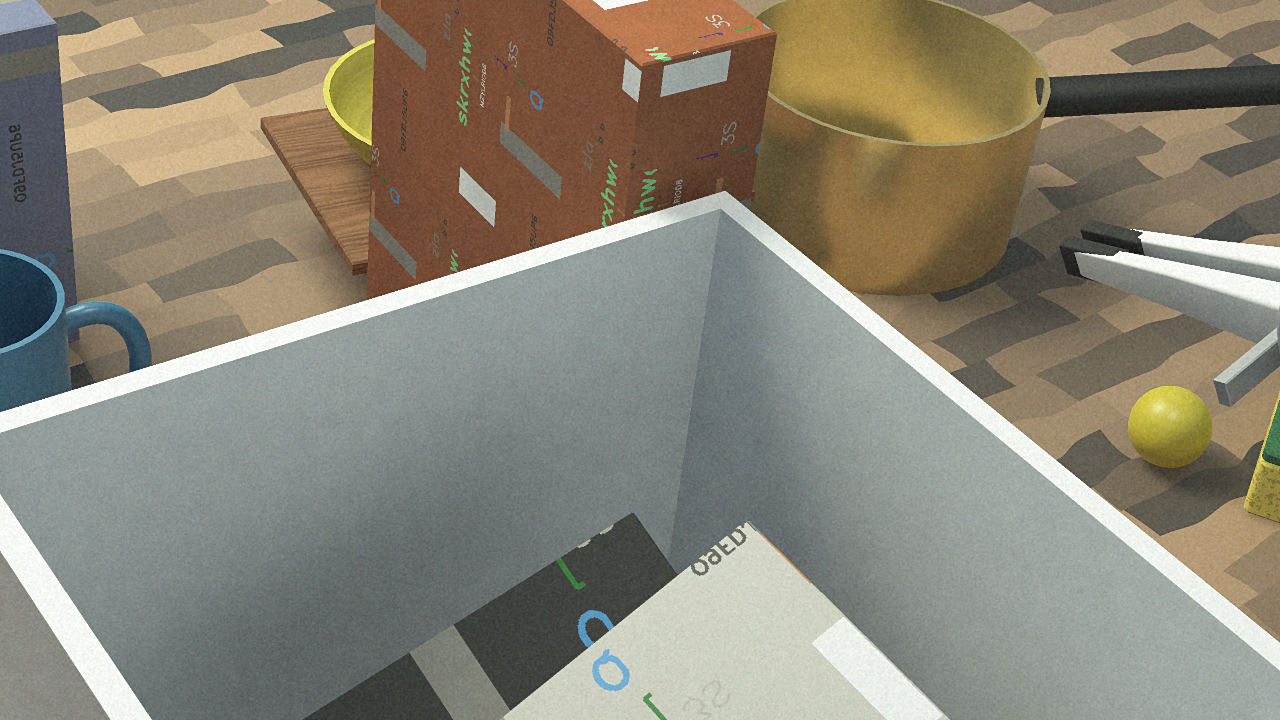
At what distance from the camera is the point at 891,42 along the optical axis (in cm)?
121.5

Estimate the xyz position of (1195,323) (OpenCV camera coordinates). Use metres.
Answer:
(0.299, -0.020, 1.133)

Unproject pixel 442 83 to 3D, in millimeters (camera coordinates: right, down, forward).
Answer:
(-81, -113, 864)

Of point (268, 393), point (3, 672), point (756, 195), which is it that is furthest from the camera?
point (756, 195)

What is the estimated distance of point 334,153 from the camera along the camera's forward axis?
106.6cm

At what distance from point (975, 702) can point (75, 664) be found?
1.039 feet

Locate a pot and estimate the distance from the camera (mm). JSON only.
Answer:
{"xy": [927, 95], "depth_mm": 1226}

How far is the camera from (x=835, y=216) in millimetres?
1099

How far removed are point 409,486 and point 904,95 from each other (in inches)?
22.50

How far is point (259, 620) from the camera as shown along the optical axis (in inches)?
29.29

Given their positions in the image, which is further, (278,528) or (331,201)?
(331,201)

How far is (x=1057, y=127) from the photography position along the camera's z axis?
1288 millimetres

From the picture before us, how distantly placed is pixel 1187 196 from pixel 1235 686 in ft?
2.176

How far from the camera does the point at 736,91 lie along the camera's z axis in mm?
767

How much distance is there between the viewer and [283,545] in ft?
2.394

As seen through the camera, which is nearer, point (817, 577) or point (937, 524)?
point (937, 524)

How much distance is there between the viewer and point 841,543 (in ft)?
2.513

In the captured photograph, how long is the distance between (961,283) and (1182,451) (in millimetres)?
177
